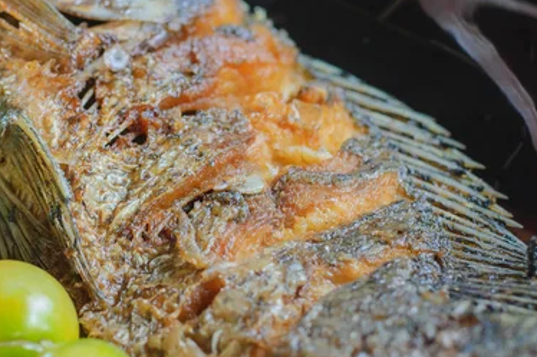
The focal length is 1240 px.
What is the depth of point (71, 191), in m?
0.276
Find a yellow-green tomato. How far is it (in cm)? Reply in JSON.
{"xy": [3, 326], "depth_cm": 25.7}
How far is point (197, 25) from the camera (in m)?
0.320
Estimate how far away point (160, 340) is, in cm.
25.5
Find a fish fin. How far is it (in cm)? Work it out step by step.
Location: (434, 174)
Endpoints: (305, 56), (523, 271)
Apparent size = sqrt((523 - 305)**2 + (271 - 56)**2) = 306 px
True size ~ 7.5 cm
Depth = focal length * true size / apparent size = 1240 * 7.5 / 306 = 30.4 cm
